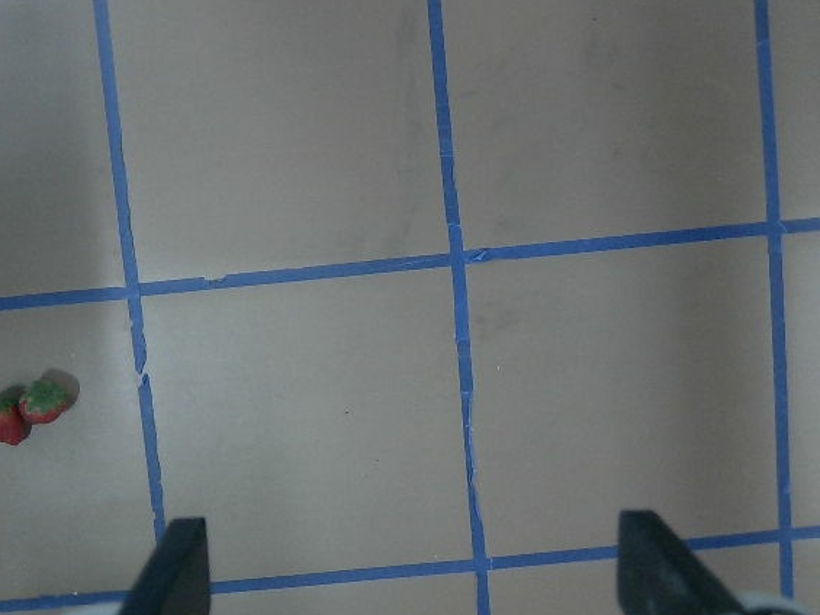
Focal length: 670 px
The small red strawberry at (2, 424), relative to the gripper: left side or right side? left
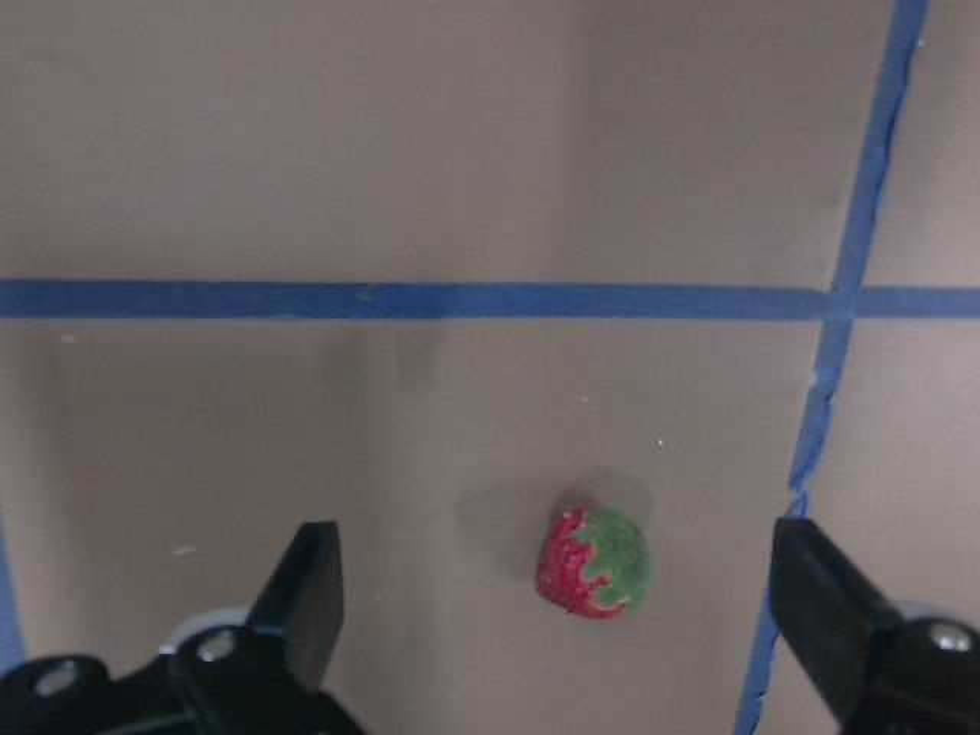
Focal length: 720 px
The small red strawberry at (593, 565), relative to the gripper: left side or right side? right
